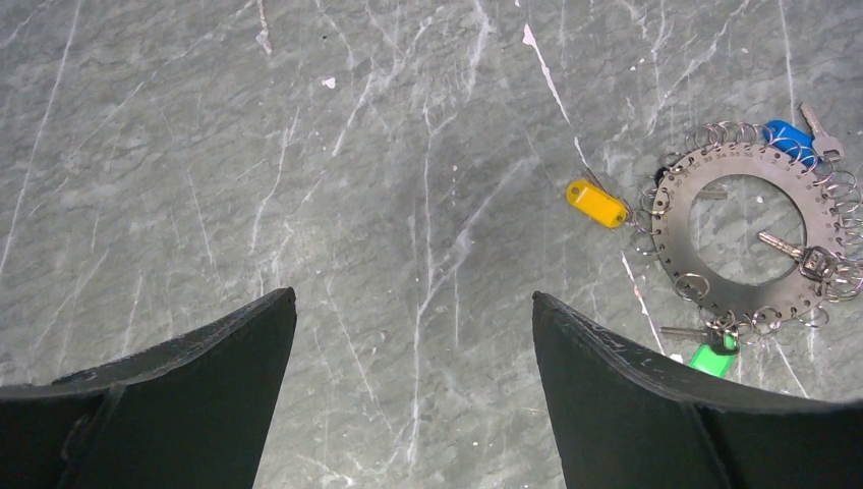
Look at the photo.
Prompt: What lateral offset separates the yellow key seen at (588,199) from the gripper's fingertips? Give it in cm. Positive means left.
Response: -12.7

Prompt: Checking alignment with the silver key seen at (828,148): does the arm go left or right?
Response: right

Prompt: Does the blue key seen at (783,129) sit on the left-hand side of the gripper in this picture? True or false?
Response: false

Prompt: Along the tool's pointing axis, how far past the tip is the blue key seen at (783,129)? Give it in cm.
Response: 21.2

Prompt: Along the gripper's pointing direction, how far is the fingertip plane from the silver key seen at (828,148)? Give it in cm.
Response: 19.8

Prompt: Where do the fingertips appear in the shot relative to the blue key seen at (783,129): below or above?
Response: below

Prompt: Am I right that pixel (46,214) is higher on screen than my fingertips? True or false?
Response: true

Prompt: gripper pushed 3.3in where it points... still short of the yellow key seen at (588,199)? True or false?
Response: true

